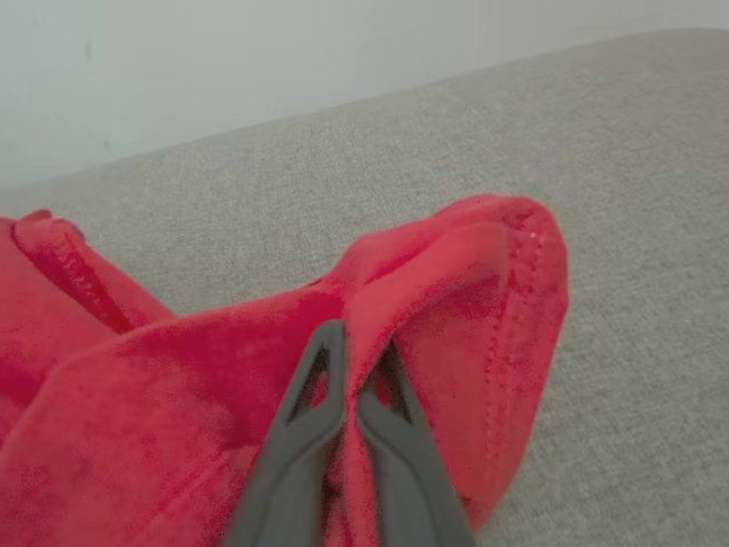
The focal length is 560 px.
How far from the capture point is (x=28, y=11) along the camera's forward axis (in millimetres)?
478

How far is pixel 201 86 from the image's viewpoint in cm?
55.6

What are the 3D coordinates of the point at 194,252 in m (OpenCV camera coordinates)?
(-0.072, -0.009, 0.233)

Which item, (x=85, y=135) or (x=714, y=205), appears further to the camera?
(x=85, y=135)

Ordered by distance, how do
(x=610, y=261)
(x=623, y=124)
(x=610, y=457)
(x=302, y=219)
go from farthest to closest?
(x=623, y=124) → (x=302, y=219) → (x=610, y=261) → (x=610, y=457)

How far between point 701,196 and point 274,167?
19.2cm

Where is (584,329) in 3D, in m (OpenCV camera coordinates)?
(0.069, 0.018, 0.178)

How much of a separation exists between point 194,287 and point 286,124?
0.511 feet

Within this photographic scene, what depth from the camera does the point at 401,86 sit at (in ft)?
1.97

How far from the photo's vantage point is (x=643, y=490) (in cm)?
14.2

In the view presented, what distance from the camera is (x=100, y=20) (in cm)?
49.6

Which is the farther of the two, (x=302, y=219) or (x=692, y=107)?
(x=692, y=107)

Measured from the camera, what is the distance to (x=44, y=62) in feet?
1.67

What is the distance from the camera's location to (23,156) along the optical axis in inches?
22.21

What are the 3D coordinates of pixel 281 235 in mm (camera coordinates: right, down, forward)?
(-36, -16, 234)

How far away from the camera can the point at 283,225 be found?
0.24m

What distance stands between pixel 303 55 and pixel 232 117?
0.327 ft

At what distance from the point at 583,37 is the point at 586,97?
378 mm

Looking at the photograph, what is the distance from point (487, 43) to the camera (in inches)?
23.32

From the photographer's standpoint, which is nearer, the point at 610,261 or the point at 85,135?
the point at 610,261

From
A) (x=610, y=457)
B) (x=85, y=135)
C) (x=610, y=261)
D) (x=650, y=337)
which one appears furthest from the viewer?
(x=85, y=135)

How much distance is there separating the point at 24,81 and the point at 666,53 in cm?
54.3

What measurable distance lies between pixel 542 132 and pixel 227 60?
38.2cm
